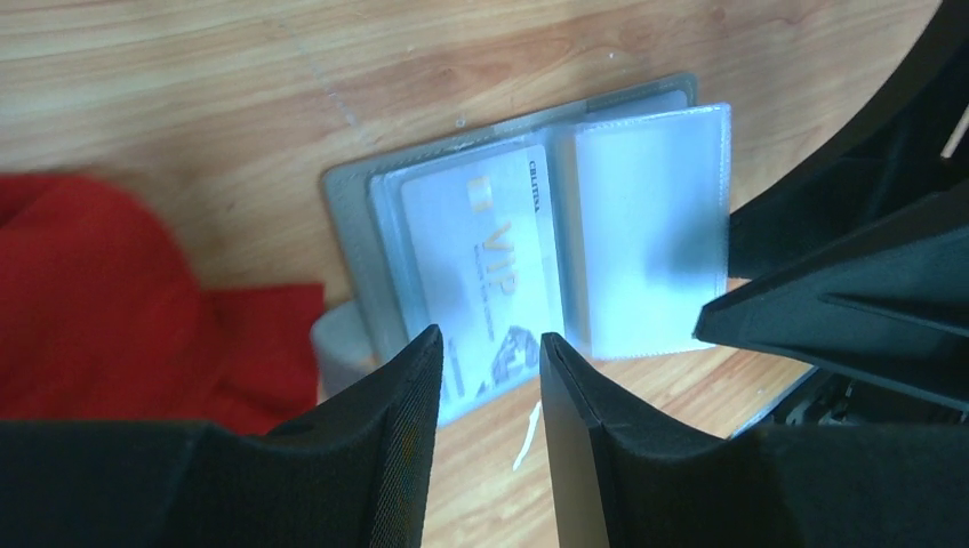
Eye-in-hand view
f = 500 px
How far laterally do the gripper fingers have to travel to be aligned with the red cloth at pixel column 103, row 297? left by 8.2 cm
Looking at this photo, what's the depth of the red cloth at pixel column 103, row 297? 10.4 cm
